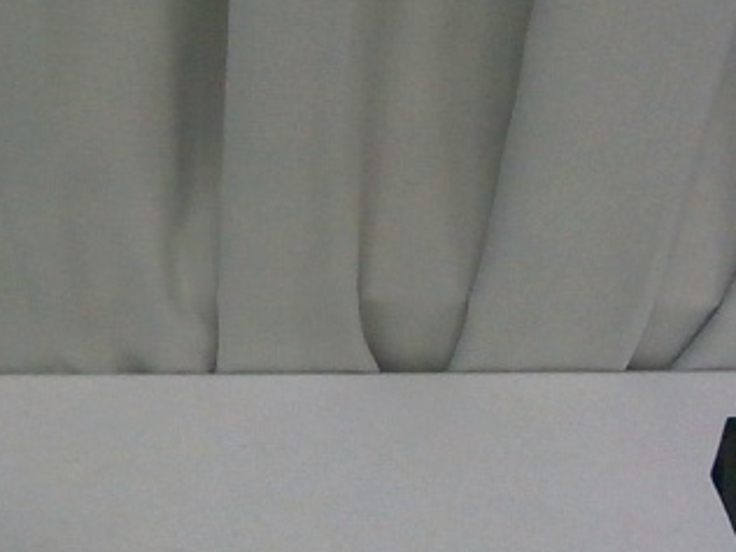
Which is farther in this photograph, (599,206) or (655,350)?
(655,350)

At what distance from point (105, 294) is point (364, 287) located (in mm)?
132

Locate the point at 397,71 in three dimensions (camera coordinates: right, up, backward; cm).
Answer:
(1.2, 8.9, -40.6)

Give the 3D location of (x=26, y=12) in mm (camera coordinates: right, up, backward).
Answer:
(-136, 105, -352)

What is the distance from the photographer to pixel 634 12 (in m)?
0.382

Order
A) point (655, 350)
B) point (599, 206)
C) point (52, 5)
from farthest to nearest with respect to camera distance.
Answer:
point (655, 350)
point (599, 206)
point (52, 5)

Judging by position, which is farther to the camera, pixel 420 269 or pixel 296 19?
pixel 420 269

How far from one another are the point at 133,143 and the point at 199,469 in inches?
6.51

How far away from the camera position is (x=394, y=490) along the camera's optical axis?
0.458 m

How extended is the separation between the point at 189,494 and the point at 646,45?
0.932 ft

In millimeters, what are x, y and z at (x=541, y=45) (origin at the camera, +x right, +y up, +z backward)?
(69, 93, -385)

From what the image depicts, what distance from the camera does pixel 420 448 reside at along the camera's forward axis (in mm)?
485

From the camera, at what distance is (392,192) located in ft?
1.467

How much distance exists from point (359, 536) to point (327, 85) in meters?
0.204

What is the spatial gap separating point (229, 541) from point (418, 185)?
0.187m

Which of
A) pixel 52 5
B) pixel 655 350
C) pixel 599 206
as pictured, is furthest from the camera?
pixel 655 350

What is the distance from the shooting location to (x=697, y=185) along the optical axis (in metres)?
0.465

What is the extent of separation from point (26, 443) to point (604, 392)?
1.018 ft

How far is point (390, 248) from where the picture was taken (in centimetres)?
46.8

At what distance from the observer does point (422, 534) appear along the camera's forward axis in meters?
0.435

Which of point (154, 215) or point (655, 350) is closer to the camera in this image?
point (154, 215)

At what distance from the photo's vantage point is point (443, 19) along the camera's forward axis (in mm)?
397

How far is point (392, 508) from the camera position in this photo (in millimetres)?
447
